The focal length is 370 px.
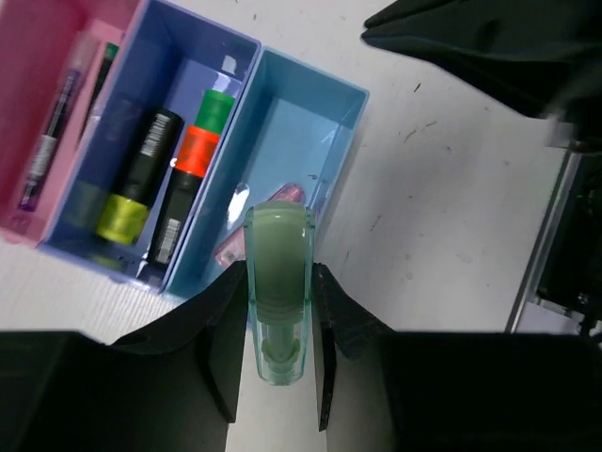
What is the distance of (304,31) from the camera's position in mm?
304

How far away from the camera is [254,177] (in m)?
0.293

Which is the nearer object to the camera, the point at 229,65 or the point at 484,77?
the point at 484,77

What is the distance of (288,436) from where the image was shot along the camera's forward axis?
297mm

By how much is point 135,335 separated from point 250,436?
0.260 m

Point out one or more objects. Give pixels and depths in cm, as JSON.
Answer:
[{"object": "light blue bin", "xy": [324, 123], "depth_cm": 30.0}, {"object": "translucent green capsule", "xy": [279, 255], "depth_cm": 13.6}]

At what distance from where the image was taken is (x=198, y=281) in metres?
0.279

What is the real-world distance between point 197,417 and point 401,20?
0.143 m

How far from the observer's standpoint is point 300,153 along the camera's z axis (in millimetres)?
298

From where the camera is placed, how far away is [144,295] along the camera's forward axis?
0.286 meters

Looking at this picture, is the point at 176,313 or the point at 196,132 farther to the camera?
the point at 196,132

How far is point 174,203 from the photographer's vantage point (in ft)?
0.852

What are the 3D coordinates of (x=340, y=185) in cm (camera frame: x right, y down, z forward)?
(3.8, -3.6, 30.5)

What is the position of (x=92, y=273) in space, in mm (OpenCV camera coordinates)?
(-155, 34, 282)

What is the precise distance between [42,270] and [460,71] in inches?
11.99

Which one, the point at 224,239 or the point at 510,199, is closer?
the point at 224,239

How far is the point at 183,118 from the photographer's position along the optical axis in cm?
28.7

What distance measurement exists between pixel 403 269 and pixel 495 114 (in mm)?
160
